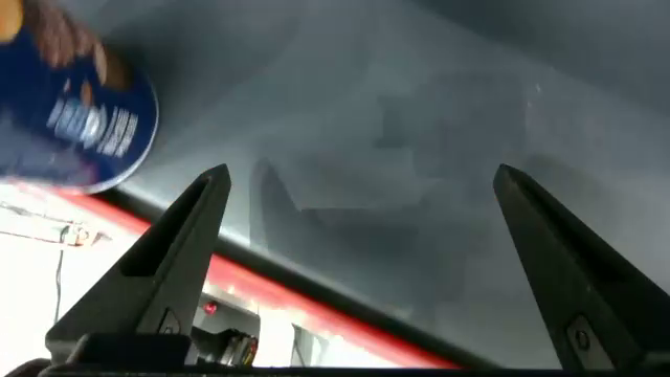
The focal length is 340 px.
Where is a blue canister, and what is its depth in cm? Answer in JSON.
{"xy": [77, 100], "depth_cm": 10.9}
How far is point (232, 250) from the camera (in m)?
0.150
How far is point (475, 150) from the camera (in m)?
0.158
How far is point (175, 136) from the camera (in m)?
0.155
